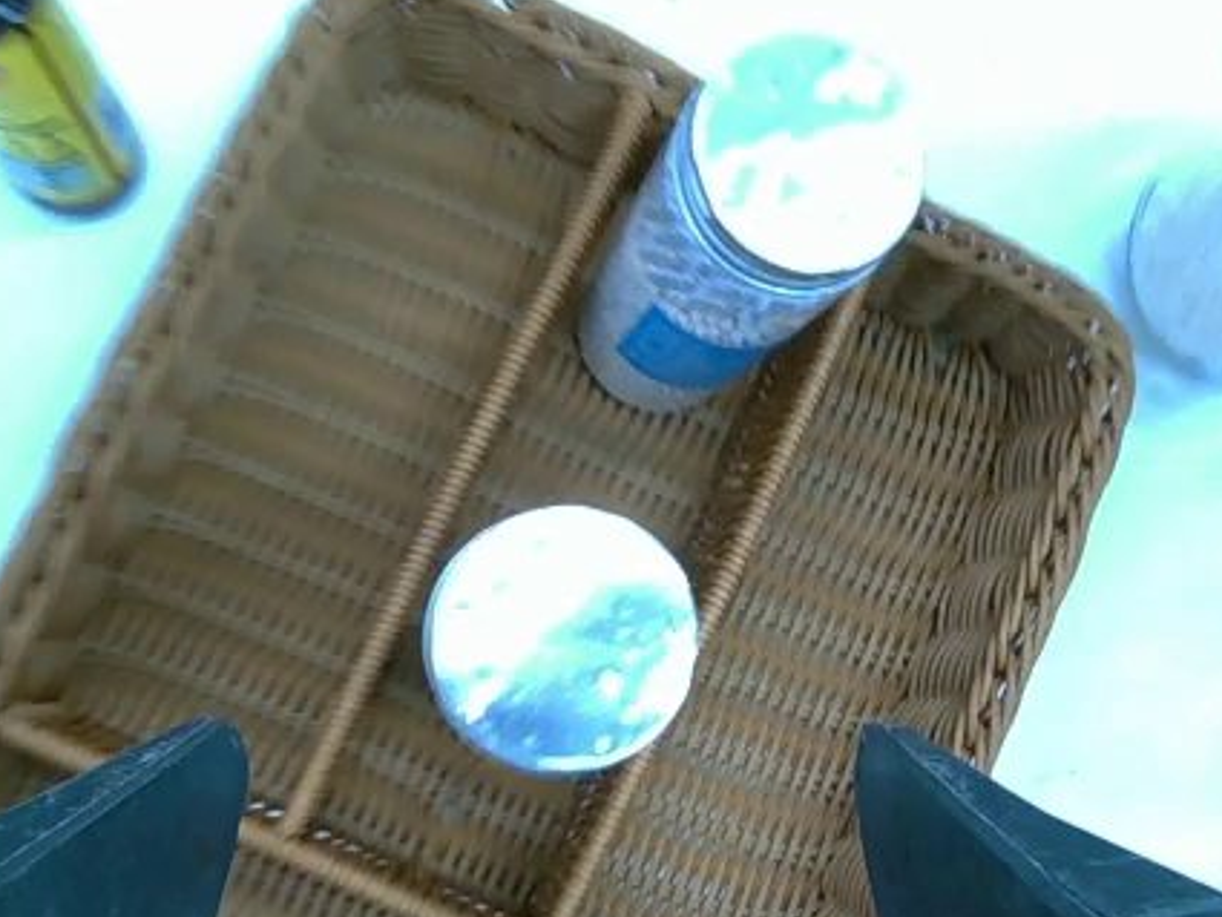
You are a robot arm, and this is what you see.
Input: Test: the silver lid at pixel [559, 636] width greater than 30 millimeters?
Output: Yes
Input: distance camera the silver lid at pixel [559, 636]
(Unit: mm) Number only.
Output: 241
